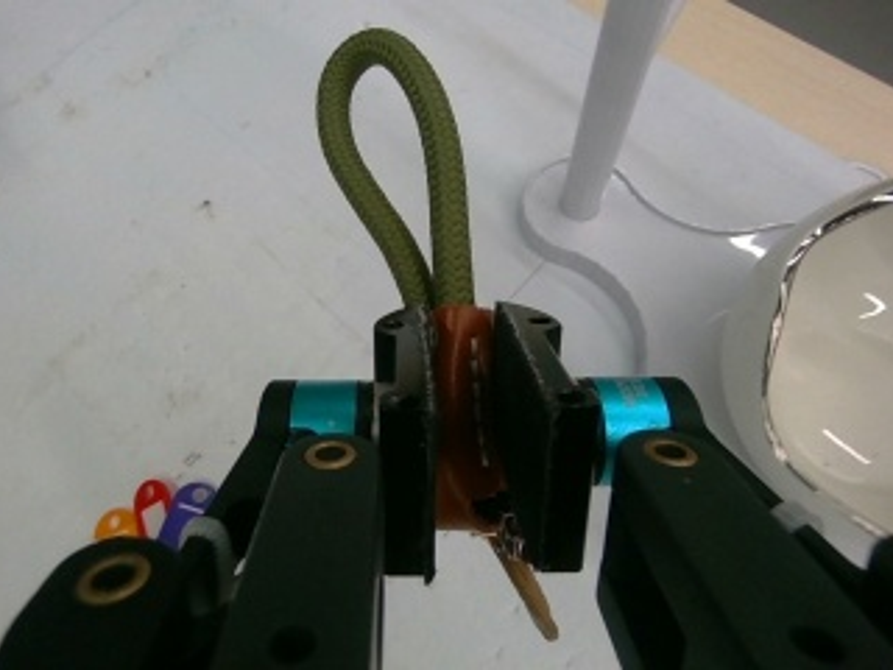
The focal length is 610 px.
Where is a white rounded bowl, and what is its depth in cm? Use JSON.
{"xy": [883, 378], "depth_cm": 25.2}
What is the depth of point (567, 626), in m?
0.251
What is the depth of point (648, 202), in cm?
30.0
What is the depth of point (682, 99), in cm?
33.4
